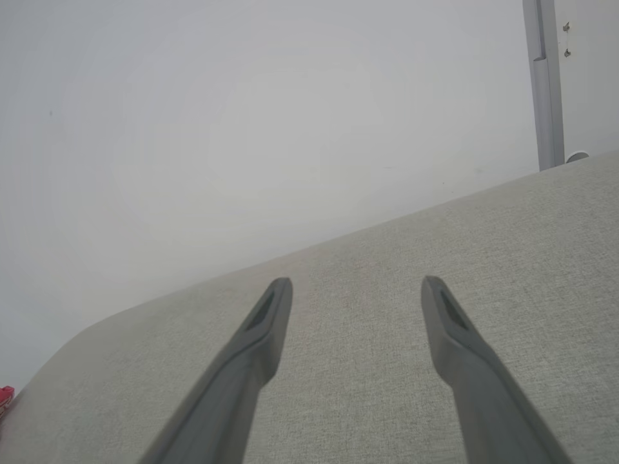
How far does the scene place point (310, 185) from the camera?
0.609 m

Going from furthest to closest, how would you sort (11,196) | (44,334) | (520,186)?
(44,334), (11,196), (520,186)

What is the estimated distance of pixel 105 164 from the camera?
0.640 meters

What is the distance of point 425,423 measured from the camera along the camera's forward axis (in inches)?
8.00

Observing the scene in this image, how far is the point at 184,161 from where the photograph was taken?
24.28 inches

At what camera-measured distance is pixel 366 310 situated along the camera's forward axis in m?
0.306

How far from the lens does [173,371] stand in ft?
1.247

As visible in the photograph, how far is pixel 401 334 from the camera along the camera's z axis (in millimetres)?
264

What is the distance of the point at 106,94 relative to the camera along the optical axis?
0.573 metres

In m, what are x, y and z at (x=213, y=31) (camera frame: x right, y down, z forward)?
(-0.146, -0.306, 0.503)

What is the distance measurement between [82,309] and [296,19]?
826 mm

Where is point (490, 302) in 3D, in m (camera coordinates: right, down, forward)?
(0.149, 0.059, 0.248)

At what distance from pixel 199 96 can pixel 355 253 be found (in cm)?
38.0

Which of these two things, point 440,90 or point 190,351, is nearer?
point 190,351

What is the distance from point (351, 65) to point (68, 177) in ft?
1.885

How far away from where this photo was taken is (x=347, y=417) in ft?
0.761

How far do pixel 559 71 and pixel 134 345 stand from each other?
0.816 meters

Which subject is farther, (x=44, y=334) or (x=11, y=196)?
(x=44, y=334)

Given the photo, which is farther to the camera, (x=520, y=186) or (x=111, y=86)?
(x=111, y=86)

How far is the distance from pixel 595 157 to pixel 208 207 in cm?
63.5

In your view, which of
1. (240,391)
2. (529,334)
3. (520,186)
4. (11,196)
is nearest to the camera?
(240,391)

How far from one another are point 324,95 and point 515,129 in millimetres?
332

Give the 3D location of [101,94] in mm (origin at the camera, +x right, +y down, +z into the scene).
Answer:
(-348, -232, 574)
